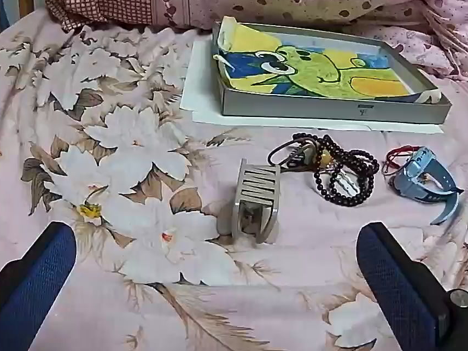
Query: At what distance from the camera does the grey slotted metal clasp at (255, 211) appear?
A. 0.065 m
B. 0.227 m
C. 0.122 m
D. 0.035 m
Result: B
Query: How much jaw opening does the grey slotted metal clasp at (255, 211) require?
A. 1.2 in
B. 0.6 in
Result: A
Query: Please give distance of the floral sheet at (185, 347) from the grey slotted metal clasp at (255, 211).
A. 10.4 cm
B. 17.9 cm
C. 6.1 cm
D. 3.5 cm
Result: A
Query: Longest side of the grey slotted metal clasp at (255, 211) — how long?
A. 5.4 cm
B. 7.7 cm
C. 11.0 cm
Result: A
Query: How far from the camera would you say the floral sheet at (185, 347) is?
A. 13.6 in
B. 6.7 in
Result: B
